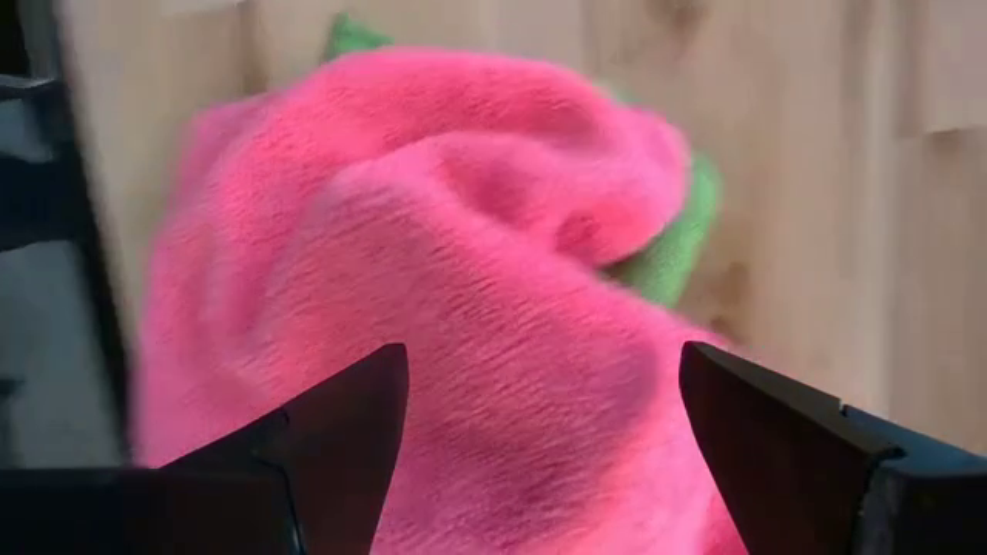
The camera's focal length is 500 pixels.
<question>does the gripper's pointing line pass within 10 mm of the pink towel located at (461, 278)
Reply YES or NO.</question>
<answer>NO</answer>
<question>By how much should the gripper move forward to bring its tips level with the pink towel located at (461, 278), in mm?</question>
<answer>18 mm</answer>
